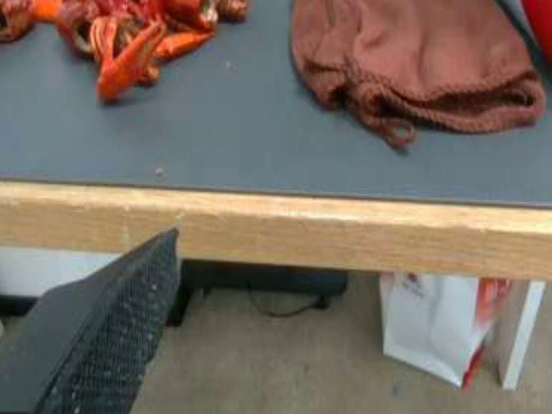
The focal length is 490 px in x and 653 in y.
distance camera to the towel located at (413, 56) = 12 inches
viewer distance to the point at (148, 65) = 12 inches
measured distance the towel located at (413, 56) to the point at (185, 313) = 43 inches
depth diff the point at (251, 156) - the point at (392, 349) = -35 inches
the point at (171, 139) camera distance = 10 inches
